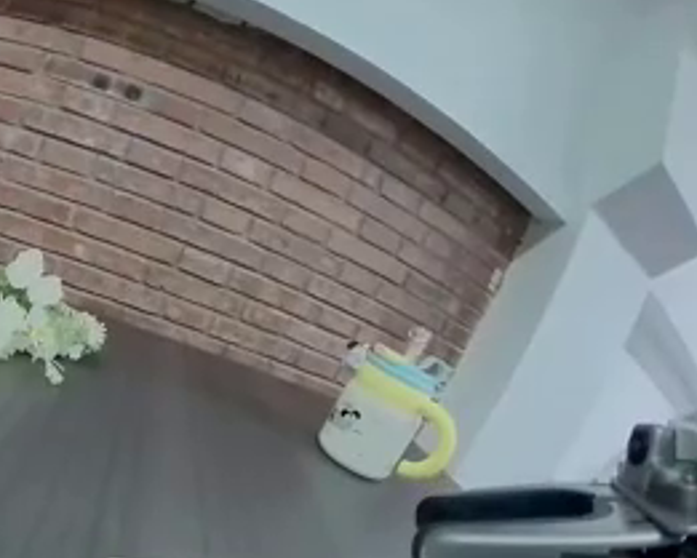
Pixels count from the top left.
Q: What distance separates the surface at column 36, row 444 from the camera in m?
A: 0.229
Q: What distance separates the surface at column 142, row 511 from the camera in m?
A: 0.229
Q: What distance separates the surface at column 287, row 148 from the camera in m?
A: 0.917
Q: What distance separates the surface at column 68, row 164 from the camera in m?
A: 0.719
